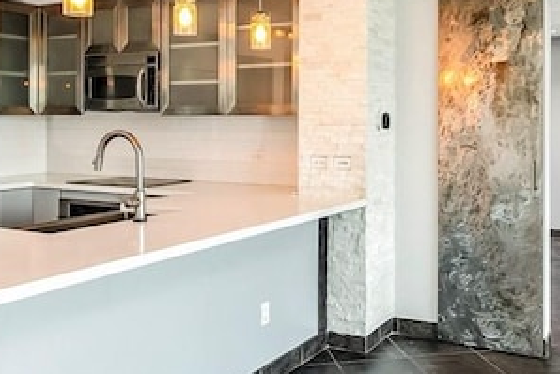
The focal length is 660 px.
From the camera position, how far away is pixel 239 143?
4959 mm

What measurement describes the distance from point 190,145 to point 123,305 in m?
2.64

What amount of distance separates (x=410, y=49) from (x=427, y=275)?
56.2 inches

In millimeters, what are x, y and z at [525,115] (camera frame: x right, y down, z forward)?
(1427, -419, 3752)

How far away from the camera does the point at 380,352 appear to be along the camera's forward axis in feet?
13.1

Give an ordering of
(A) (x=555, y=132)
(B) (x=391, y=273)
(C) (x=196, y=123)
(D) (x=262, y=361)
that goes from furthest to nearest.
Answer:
(A) (x=555, y=132) → (C) (x=196, y=123) → (B) (x=391, y=273) → (D) (x=262, y=361)

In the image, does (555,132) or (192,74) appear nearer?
(192,74)

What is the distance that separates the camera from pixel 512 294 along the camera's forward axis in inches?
154

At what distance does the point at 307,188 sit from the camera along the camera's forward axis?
4.05 metres

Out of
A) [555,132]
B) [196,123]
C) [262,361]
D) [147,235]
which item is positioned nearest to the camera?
[147,235]

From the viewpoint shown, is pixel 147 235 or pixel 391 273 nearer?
pixel 147 235

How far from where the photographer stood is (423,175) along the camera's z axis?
4142 millimetres

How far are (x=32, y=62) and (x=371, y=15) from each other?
9.78 ft

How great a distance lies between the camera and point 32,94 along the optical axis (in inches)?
211

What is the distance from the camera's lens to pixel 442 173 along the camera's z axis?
159 inches

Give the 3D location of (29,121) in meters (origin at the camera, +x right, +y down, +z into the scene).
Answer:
(-2.20, -0.59, 5.84)

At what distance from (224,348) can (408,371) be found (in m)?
1.11

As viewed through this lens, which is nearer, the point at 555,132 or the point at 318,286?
the point at 318,286

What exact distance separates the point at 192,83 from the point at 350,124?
4.45 feet

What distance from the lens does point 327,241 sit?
4.01 m

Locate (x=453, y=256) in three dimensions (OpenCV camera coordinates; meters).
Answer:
(1.06, 0.41, 4.05)

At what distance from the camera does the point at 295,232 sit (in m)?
3.76

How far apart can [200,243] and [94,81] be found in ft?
9.78
